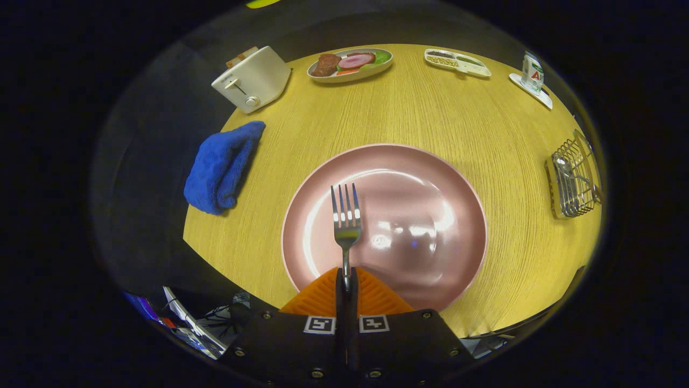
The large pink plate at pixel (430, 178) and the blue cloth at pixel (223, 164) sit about 28.2 centimeters from each other.
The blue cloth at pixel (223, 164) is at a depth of 21.6 centimeters.
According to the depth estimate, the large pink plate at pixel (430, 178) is 16.2 centimeters from the camera.
